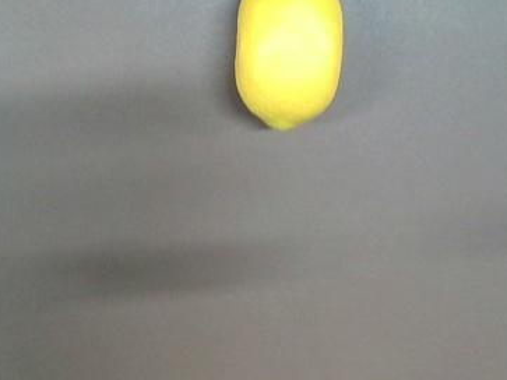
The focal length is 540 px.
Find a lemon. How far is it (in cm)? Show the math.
Location: (288, 64)
Opposite edges: (238, 36), (341, 42)
Apparent size = √((341 - 238)² + (42 - 36)²) = 103 px
Physical size ≈ 5.4 cm
Distance = focal length × physical size / apparent size = 540 × 5.4 / 103 = 28.3 cm
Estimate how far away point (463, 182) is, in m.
0.36
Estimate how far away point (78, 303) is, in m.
0.39
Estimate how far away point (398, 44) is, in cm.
32.7
